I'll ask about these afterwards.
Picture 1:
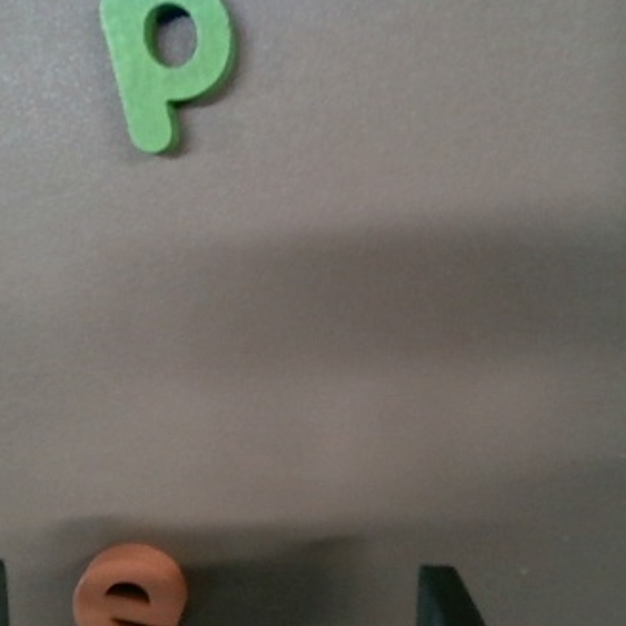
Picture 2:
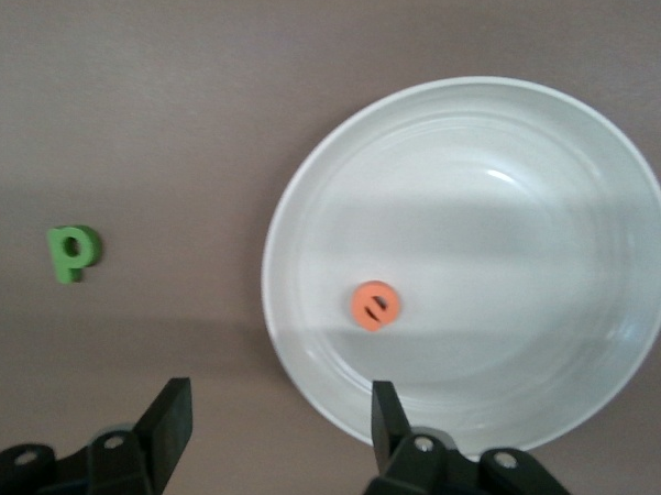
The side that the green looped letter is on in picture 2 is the left.
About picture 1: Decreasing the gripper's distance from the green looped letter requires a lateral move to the left.
